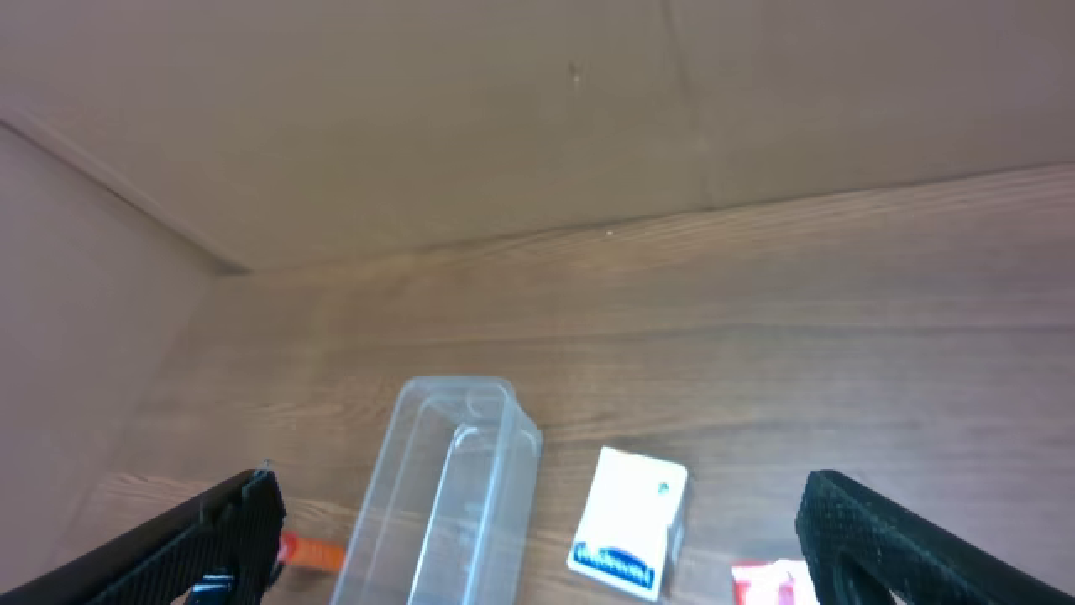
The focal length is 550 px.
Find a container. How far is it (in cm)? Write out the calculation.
Position in the image: (439, 540)
Opposite edges: (370, 483), (530, 511)
Span in pixels = √((530 - 370)² + (511 - 483)²) = 162 px
Real span ≈ 15.6 cm
Depth = focal length · real span / span in pixels = 550 · 15.6 / 162 = 53.0 cm
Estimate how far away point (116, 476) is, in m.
0.847
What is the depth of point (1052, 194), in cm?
49.5
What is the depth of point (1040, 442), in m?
0.405
